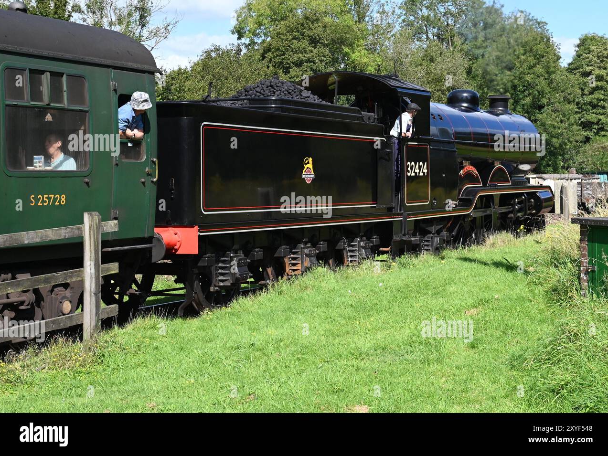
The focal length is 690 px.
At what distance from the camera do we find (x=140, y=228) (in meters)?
8.11

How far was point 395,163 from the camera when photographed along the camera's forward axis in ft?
42.8

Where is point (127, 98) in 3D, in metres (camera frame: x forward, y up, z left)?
(7.96, 1.50, 2.04)

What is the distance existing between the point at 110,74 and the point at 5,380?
3.45 metres

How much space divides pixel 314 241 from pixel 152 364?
5.30 m

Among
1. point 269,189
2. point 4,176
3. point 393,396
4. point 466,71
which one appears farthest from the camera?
point 466,71

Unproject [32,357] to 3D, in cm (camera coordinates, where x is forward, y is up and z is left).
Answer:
(656, -124, 258)

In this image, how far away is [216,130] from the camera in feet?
29.6

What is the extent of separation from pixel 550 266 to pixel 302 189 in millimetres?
3817

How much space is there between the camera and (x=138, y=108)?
306 inches

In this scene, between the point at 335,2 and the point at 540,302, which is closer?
the point at 540,302

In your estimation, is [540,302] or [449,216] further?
[449,216]

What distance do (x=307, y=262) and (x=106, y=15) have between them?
18400 mm

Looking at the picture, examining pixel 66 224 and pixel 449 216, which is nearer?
pixel 66 224

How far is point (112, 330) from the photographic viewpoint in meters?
7.69

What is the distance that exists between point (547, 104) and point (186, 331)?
3766 cm

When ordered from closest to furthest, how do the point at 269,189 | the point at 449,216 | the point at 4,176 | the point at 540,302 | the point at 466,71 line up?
1. the point at 4,176
2. the point at 540,302
3. the point at 269,189
4. the point at 449,216
5. the point at 466,71

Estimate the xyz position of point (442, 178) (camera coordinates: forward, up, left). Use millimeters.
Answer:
(14421, 1043, -2897)

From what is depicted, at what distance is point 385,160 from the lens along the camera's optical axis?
12652mm

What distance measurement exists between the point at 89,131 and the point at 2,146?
3.40 ft

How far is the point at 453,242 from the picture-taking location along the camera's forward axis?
1573cm

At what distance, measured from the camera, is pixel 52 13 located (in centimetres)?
1785
